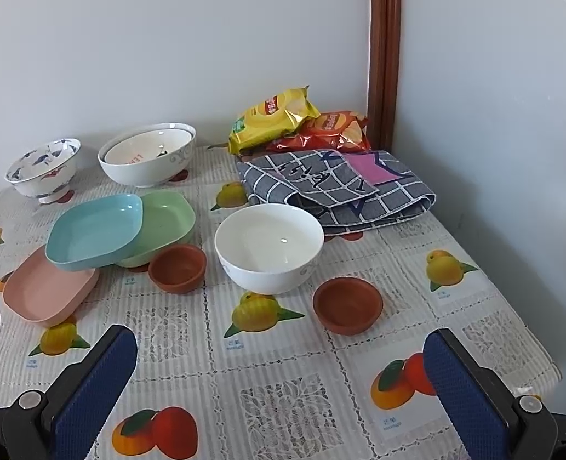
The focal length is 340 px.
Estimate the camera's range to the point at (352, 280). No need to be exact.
0.36m
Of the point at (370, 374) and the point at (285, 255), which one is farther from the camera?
the point at (285, 255)
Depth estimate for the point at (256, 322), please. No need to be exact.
0.35m
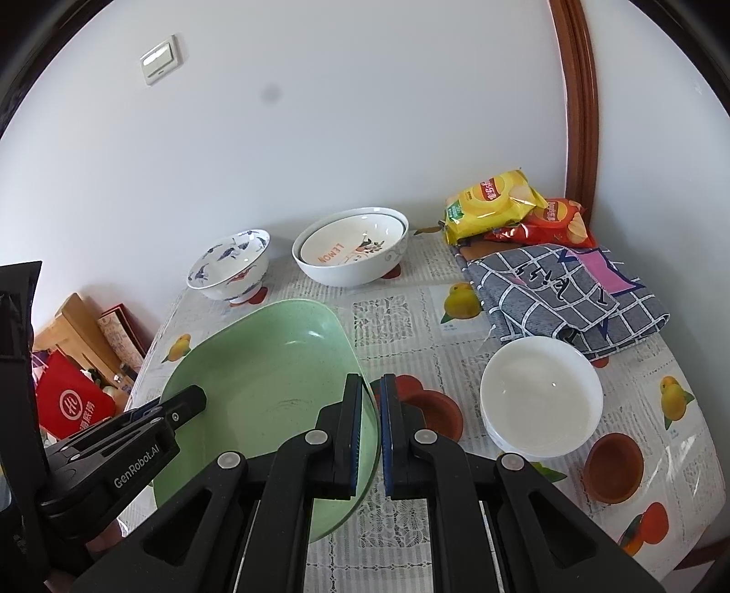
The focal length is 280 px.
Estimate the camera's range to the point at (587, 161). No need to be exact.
0.41m
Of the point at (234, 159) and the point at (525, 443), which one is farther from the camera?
the point at (234, 159)
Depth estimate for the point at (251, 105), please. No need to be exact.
0.38m
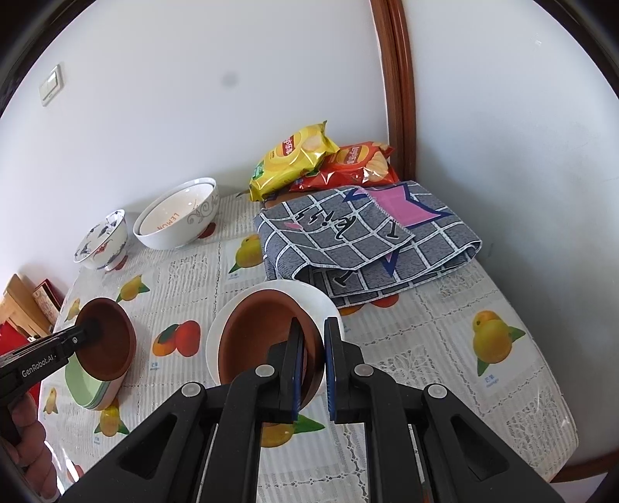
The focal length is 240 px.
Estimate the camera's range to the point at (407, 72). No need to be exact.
0.37m
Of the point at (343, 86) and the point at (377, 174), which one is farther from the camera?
the point at (343, 86)
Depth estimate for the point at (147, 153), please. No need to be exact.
0.41m
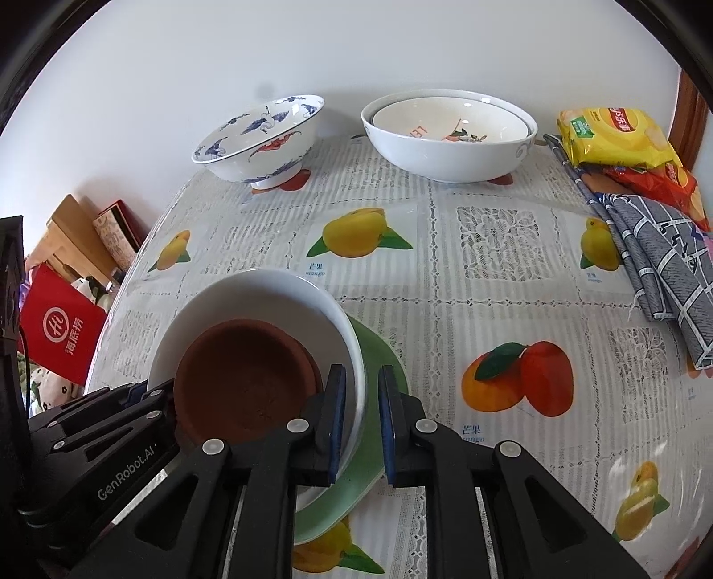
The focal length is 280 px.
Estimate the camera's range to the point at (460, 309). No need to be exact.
0.19m
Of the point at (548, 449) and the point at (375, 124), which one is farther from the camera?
the point at (375, 124)
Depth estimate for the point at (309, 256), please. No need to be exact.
0.23m
